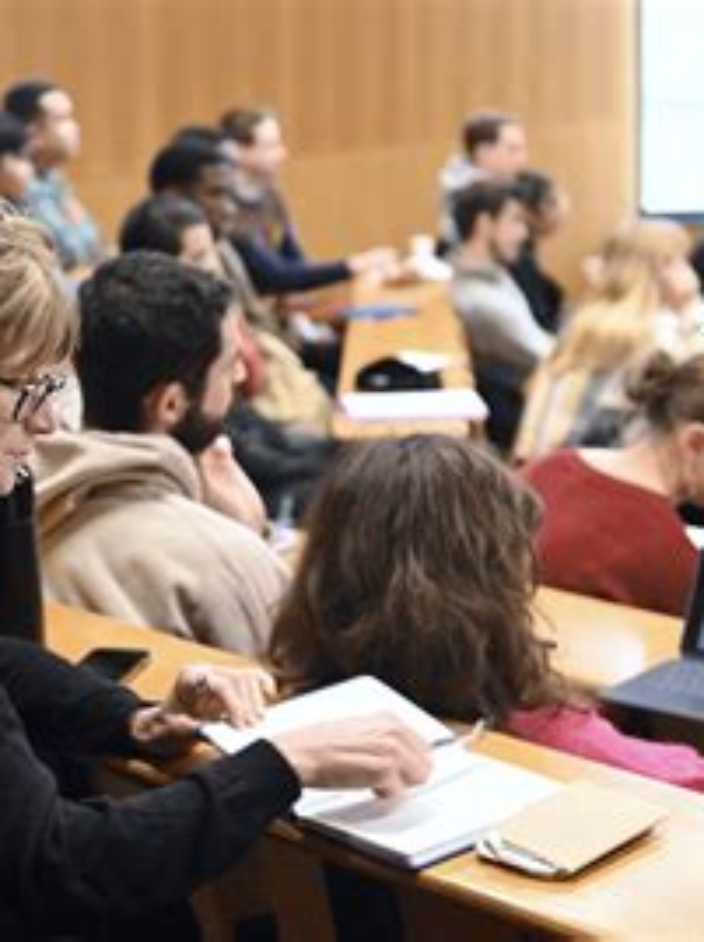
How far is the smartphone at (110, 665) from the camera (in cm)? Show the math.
Edges: (79, 662), (145, 666)
Actual size parallel to the image plane ≈ 8.8 cm
Size in the image = √((145 − 79)² + (666 − 662)²) = 66 px
Focal length ≈ 2210 px
Distance = focal length × actual size / size in the image = 2210 × 8.8 / 66 = 294.7 cm
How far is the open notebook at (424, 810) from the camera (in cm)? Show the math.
Edges: (203, 728), (558, 788)
Actual size parallel to the image plane ≈ 37.8 cm
Size in the image = √((558 − 203)² + (788 − 728)²) = 360 px
Distance = focal length × actual size / size in the image = 2210 × 37.8 / 360 = 232.1 cm
